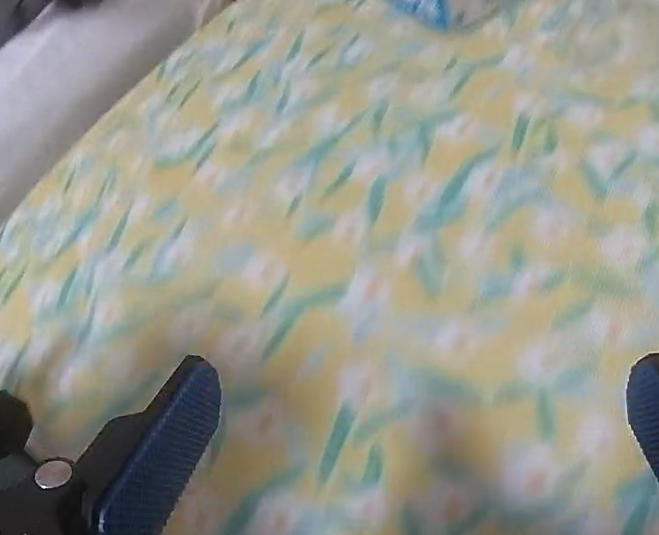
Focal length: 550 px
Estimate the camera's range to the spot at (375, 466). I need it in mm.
175 mm
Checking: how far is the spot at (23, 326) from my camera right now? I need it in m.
0.257 m
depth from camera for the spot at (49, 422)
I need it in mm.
220 mm
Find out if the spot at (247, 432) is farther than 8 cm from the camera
Yes
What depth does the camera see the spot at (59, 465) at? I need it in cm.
7.7 cm
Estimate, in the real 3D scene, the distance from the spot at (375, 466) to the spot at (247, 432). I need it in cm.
4.9 cm
